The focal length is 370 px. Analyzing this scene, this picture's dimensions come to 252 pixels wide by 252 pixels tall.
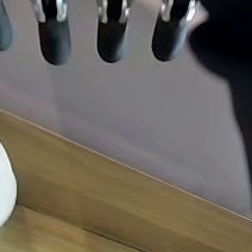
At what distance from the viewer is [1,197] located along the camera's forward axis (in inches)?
9.42

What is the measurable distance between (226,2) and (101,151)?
37.5cm

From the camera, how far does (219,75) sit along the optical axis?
7.2 centimetres

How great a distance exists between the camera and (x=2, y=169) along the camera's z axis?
0.244m

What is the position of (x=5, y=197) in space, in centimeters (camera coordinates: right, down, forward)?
(-8.5, 5.0, 24.8)

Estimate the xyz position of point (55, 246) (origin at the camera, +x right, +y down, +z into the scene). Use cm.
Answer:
(-6.6, 11.2, 32.5)

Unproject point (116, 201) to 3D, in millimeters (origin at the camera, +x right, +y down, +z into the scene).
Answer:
(-11, 84, 400)

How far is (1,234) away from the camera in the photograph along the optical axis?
291mm

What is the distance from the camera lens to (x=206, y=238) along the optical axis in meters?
0.436

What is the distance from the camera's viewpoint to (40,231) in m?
0.337

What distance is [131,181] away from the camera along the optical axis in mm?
401

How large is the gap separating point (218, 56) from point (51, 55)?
0.129m

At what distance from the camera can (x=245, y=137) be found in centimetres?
7.9

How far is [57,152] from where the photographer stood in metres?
0.374
